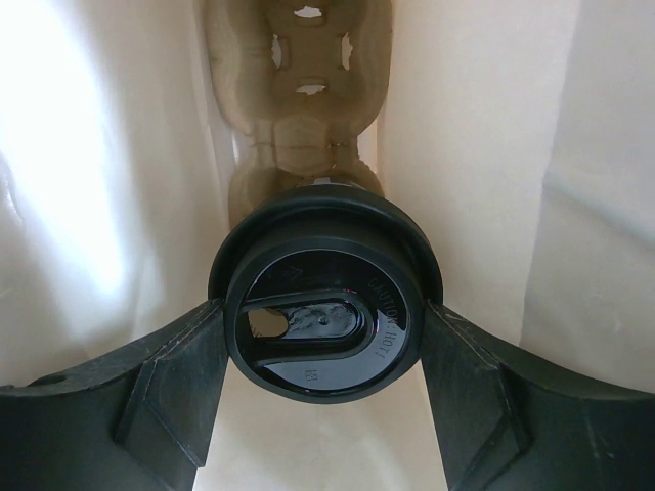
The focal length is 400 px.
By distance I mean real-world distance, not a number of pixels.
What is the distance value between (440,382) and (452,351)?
0.69 inches

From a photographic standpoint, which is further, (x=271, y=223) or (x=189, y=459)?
(x=271, y=223)

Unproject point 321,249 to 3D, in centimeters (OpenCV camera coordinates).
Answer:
(-0.1, 0.2, 12.5)

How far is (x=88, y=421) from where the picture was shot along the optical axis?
64 millimetres

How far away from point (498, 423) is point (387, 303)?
2.18 inches

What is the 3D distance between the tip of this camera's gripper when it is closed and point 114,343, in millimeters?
91

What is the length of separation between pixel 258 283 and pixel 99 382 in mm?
64

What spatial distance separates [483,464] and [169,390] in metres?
0.07

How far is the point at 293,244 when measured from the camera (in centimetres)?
12.4

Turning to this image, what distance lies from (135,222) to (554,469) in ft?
0.52

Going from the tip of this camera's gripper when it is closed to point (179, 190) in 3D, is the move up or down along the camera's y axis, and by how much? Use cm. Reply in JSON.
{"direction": "up", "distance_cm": 4.2}

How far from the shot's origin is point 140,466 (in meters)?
0.08

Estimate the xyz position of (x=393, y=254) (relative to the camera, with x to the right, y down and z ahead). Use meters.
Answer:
(0.022, 0.003, 0.128)

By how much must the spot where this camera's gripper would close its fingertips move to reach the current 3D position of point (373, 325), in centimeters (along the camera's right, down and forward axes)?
(1.9, 0.9, -1.4)

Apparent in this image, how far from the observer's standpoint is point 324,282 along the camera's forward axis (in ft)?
0.43

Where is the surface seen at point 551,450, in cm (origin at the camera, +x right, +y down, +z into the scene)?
(3.6, 3.3, 6.4)

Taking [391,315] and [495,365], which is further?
[391,315]

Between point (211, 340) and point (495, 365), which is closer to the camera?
point (495, 365)

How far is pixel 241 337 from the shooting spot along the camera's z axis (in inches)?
5.43

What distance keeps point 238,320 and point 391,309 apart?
0.168 feet

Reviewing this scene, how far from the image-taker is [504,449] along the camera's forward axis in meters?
0.08

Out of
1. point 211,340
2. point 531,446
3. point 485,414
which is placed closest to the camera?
point 531,446

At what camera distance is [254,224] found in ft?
0.45

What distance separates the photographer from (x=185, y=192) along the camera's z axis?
0.18 m

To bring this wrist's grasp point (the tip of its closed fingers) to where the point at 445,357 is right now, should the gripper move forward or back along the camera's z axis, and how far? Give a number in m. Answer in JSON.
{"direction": "back", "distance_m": 0.030}

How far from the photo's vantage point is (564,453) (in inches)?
2.37

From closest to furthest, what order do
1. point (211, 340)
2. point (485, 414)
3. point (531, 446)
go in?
point (531, 446) → point (485, 414) → point (211, 340)
